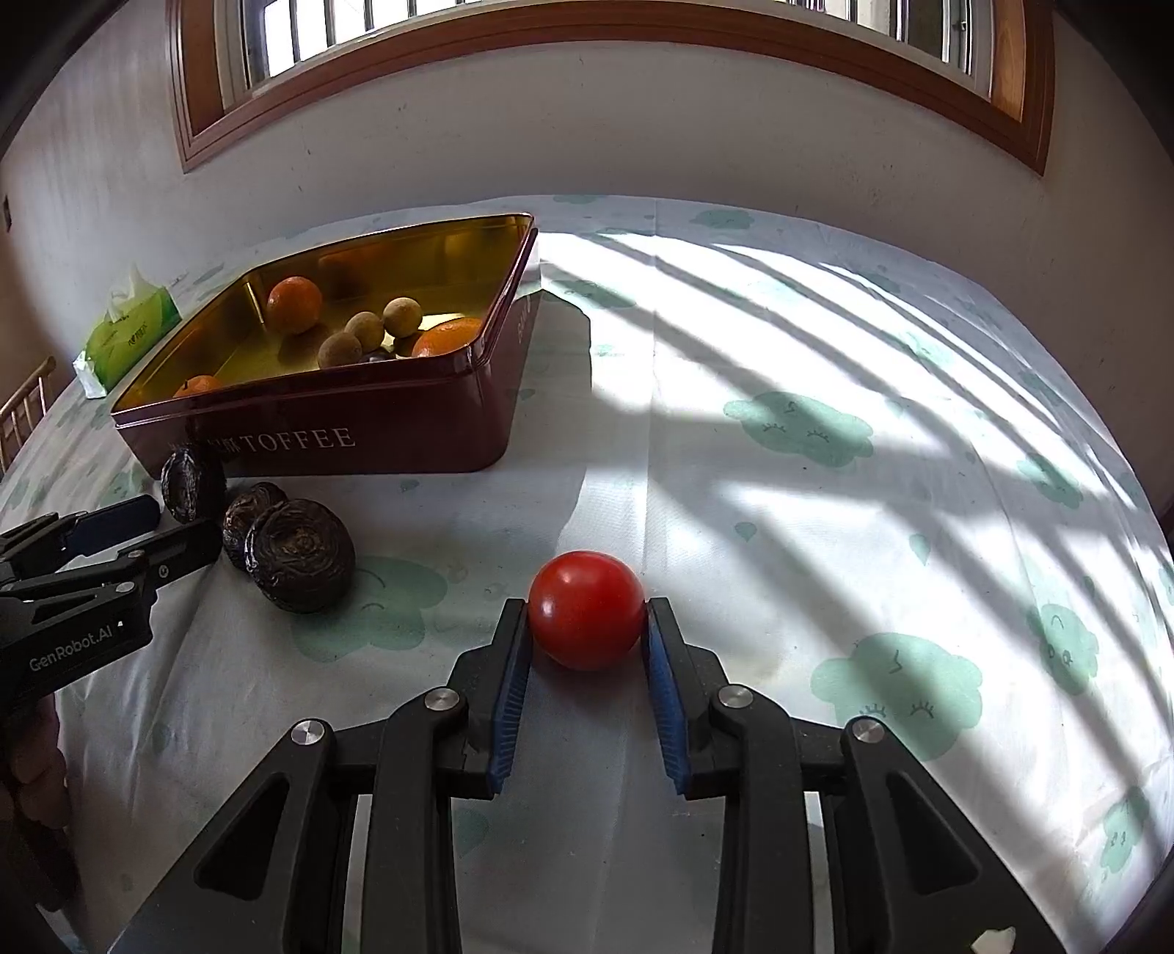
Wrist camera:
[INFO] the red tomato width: 2.9 cm
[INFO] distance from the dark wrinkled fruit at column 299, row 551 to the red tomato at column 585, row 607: 9.1 cm
